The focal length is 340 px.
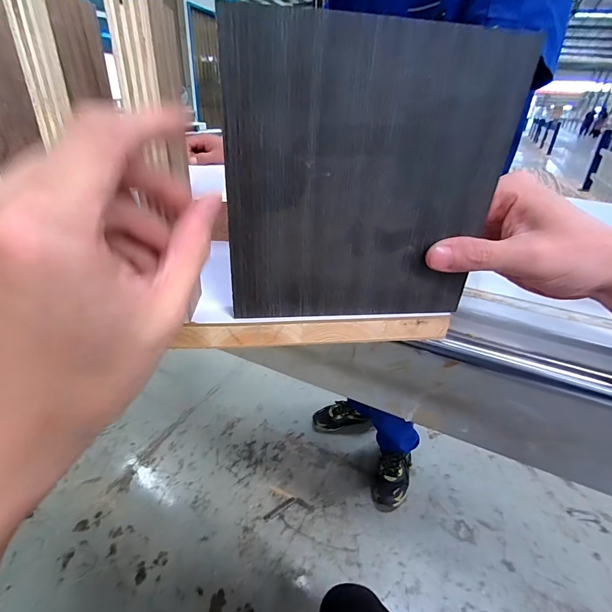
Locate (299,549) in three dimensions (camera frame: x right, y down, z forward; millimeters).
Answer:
(-17, 633, 906)

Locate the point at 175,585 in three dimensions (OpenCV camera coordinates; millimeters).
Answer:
(-311, 668, 835)

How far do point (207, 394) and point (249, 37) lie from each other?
1304 mm

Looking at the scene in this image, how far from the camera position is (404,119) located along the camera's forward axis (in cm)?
17.9

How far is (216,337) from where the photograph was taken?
0.23 metres

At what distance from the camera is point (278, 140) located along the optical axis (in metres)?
0.18

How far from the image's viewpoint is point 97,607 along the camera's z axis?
791mm

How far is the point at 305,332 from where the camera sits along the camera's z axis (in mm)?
239

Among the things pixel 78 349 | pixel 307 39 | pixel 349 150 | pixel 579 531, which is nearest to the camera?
pixel 78 349

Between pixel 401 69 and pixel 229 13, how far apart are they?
83 mm

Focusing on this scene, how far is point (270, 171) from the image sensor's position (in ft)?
0.61

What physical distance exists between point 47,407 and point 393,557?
1032 mm

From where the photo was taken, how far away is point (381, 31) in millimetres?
158

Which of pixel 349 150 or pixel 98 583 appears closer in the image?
pixel 349 150

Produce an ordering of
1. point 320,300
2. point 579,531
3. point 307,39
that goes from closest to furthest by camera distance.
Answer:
point 307,39
point 320,300
point 579,531

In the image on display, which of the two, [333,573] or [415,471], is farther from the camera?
[415,471]

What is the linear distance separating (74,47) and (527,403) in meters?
0.40

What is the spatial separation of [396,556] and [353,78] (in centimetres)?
107.2

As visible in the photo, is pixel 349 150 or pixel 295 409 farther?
pixel 295 409

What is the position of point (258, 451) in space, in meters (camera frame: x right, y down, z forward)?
(-0.157, 0.480, 1.143)

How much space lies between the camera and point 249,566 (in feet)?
2.86

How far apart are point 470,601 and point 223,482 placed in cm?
69.7

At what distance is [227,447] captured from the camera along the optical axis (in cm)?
115.8
